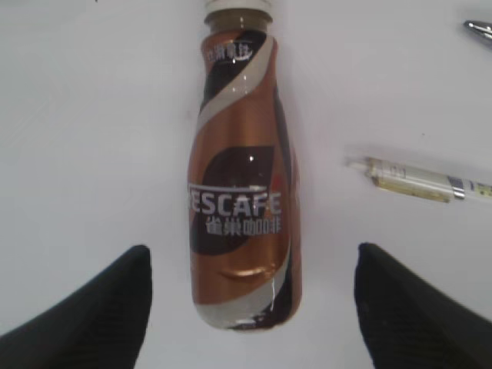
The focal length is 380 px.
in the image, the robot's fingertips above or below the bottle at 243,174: below
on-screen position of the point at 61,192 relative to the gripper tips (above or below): above
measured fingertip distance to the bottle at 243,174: 2 inches
